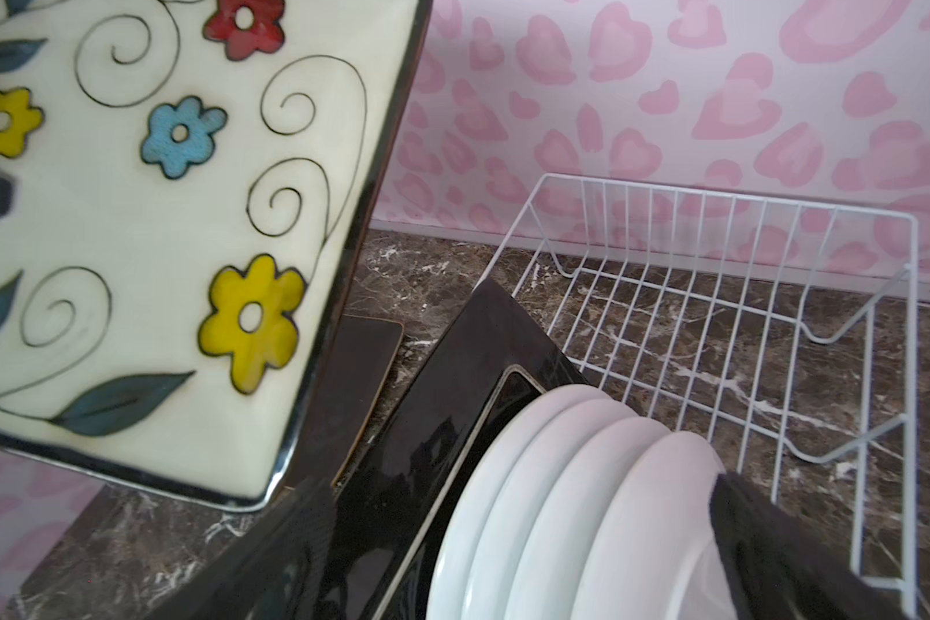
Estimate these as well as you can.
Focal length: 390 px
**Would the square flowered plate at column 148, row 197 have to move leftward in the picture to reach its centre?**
no

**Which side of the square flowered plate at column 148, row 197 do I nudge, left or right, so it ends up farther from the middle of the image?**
right

